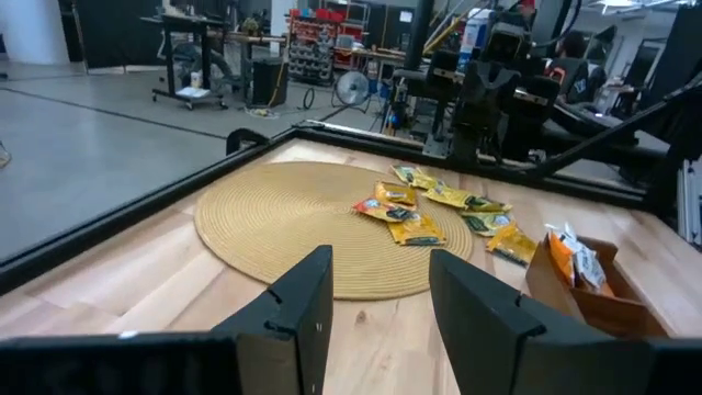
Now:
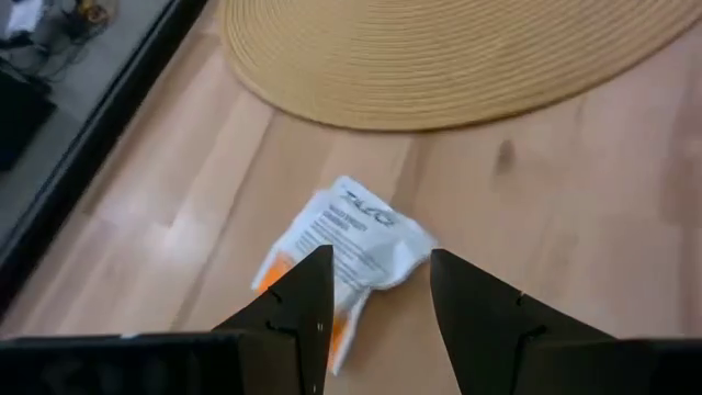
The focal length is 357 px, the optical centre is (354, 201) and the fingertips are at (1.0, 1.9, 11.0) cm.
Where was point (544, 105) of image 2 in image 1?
[382, 299]
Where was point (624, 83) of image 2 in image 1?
[414, 299]
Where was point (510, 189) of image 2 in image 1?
[362, 332]
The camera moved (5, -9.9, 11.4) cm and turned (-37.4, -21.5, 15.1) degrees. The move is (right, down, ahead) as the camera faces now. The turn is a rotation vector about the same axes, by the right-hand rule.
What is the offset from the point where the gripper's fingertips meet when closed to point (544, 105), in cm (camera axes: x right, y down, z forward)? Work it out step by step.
Match in image 1: (382, 299)
Lens distortion: small
Without the rotation = (382, 299) rotated by (37.4, 21.5, -15.1) degrees = (532, 19)
Disparity in y = 19 - 105 = -86 px
Pixels from centre = 19 - 201 = -182 px
Depth = (focal length * move down - pixels from centre * move ahead) / disparity = (357 * (-9.9) - (-182) * 11.4) / (-86) = (-3534.3 - (-2074.8)) / (-86) = -1459.5 / (-86) = 17.0 cm
Right of the camera ~ 9.2 cm
Down from the camera ~ -4.6 cm
Offset = (right, down, depth) - fingertips = (9.2, -4.6, 17.0) - (1.0, 1.9, 11.0) = (8.2, -6.5, 6.0) cm
If I closed now, would that point be between the fingertips? no
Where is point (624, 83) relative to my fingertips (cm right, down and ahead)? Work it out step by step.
Match in image 1: (414, 299)
Lens distortion: small
Without the rotation = (414, 299) rotated by (37.4, 21.5, -15.1) degrees = (576, 6)
Disparity in y = 6 - 83 = -77 px
Pixels from centre = 6 - 201 = -195 px
Depth = (focal length * move down - pixels from centre * move ahead) / disparity = (357 * (-9.9) - (-195) * 11.4) / (-77) = (-3534.3 - (-2223)) / (-77) = -1311.3 / (-77) = 17.0 cm
Right of the camera ~ 13.1 cm
Down from the camera ~ -5.7 cm
Offset = (right, down, depth) - fingertips = (13.1, -5.7, 17.0) - (1.0, 1.9, 11.0) = (12.1, -7.6, 6.0) cm
If I closed now, would that point be between the fingertips? no
